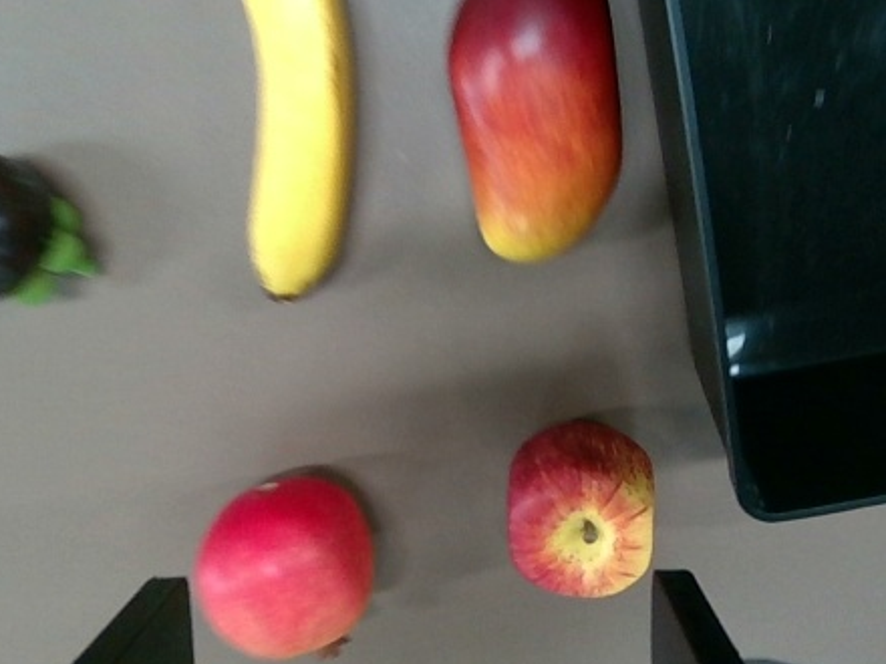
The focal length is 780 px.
If the image is cropped to the columns between its left edge and the apple near (578,477)'s center, is the red round fruit near (288,550)'s center inside the crop?
Answer: yes
If the red round fruit near (288,550) tows the apple near (578,477) behind it, which way is the pair heading in the image, right or left?
Answer: left
